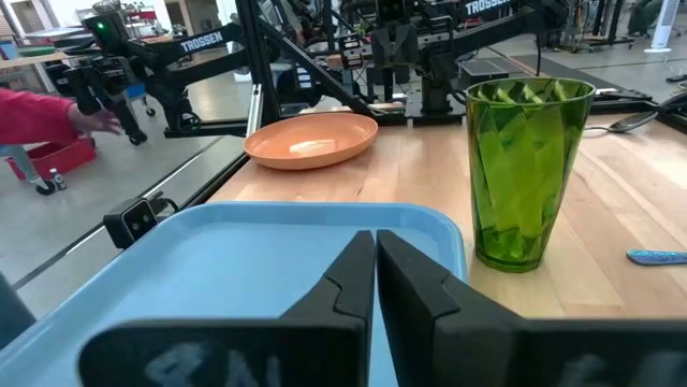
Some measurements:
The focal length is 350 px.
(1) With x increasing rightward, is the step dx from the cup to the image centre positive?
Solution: no
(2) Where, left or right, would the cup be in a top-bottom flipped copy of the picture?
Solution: right
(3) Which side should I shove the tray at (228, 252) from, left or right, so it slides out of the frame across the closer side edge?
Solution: right
